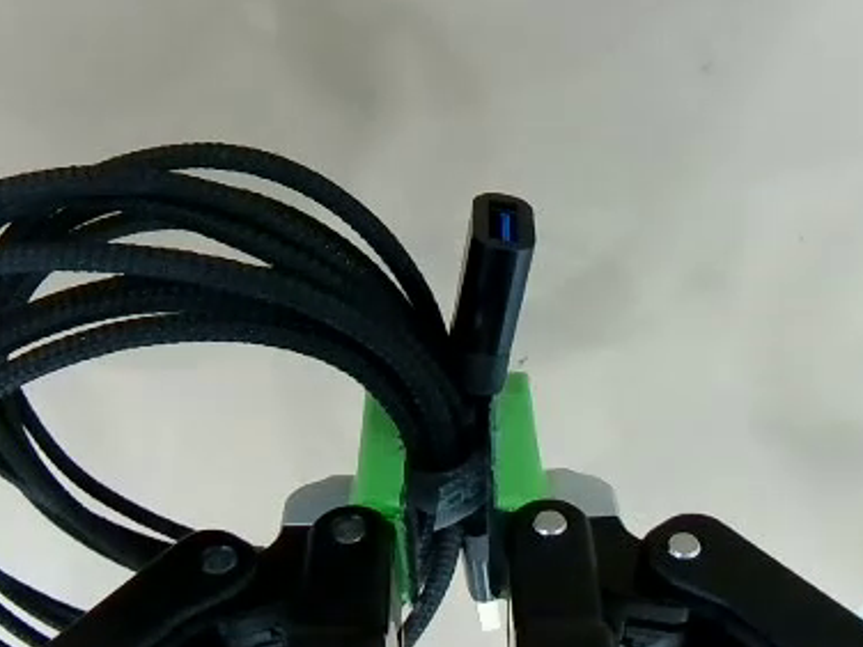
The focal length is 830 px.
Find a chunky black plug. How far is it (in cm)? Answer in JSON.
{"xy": [494, 269], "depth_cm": 12.5}
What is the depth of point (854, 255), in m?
0.25
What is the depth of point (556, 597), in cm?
9.0
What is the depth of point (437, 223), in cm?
23.4
